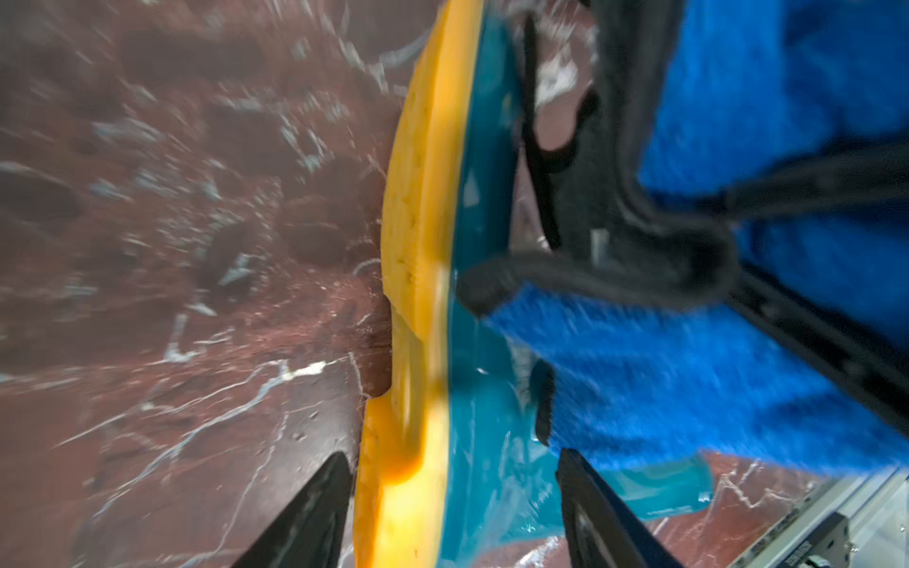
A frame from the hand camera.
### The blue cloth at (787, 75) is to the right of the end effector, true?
Yes

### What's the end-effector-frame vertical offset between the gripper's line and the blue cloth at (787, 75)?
Up 93 mm

